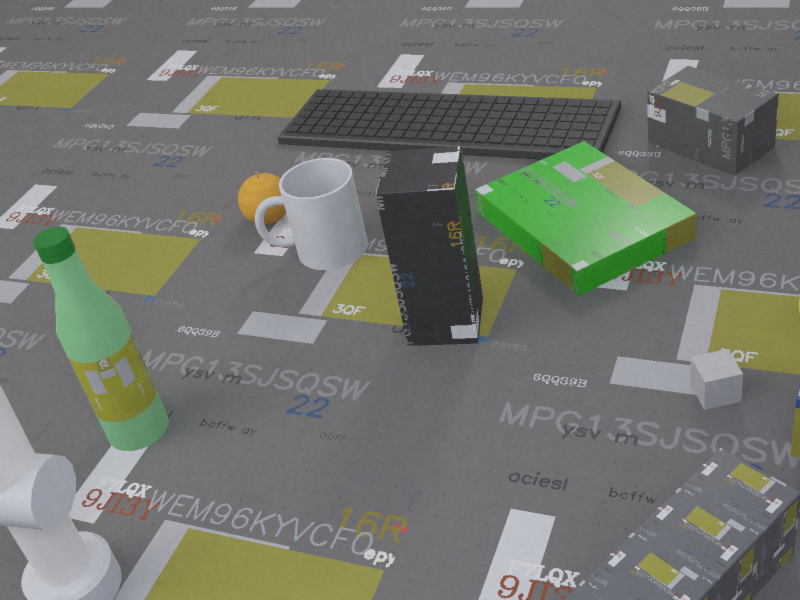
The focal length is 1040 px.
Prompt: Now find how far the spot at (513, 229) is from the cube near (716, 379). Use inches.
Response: 12.5

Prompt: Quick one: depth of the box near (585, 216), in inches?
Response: 43.5

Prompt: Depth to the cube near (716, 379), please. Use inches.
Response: 35.1

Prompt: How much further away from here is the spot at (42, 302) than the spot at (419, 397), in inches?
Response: 8.8

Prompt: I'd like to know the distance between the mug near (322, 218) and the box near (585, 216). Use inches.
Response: 11.1

